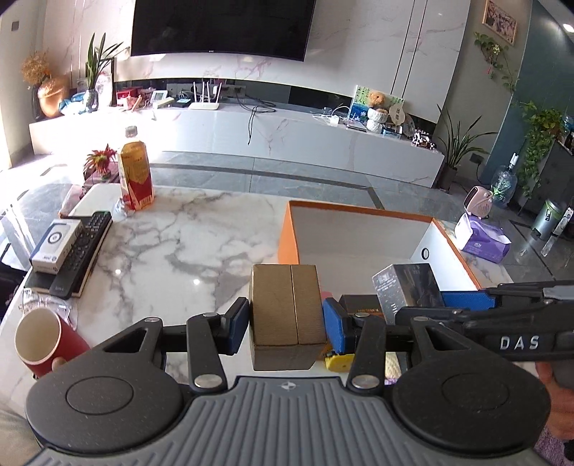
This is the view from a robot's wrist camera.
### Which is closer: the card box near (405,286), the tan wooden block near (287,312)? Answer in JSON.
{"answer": "tan wooden block"}

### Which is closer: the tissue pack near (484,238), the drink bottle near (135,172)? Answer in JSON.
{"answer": "drink bottle"}

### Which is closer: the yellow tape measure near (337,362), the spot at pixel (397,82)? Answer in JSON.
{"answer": "yellow tape measure near (337,362)"}

